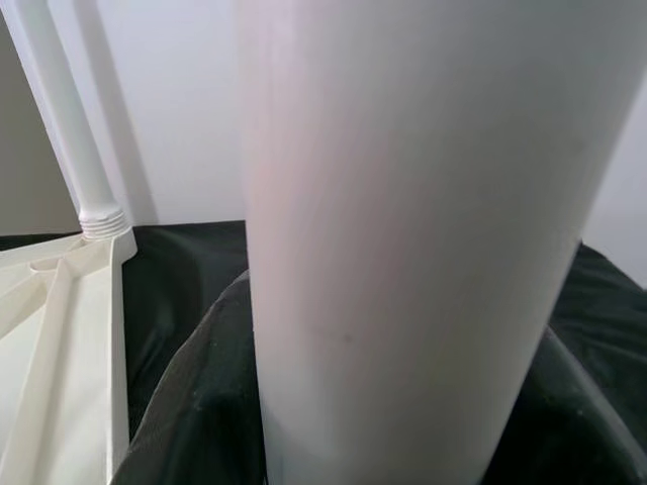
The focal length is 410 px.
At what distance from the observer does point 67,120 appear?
0.466m

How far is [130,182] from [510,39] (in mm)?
602

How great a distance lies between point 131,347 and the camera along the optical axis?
1.266ft

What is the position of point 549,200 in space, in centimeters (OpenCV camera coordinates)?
(2.9, -0.5, 5.2)

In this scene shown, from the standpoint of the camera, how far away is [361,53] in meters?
0.047

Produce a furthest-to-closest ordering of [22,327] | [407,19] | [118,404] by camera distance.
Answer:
[22,327] > [118,404] > [407,19]

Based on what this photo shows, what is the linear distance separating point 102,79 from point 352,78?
22.27 inches

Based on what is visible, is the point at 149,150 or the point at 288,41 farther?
the point at 149,150

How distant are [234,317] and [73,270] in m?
0.526

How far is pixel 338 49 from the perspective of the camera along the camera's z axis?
0.155ft

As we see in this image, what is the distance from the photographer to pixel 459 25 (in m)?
0.044

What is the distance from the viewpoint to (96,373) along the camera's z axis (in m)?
0.349

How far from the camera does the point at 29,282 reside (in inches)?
18.92

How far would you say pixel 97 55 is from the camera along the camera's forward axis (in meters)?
0.496

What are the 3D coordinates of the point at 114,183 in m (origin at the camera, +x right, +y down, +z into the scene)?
(-0.288, -0.073, 0.565)

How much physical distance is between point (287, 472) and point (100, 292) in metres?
0.488

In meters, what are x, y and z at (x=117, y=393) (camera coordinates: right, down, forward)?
(-0.155, 0.119, 0.308)

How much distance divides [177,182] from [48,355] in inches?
10.78

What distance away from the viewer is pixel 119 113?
0.527m

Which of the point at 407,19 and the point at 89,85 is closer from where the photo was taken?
the point at 407,19

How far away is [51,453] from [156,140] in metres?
0.386

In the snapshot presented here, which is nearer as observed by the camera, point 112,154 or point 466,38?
point 466,38

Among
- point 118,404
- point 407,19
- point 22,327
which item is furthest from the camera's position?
point 22,327
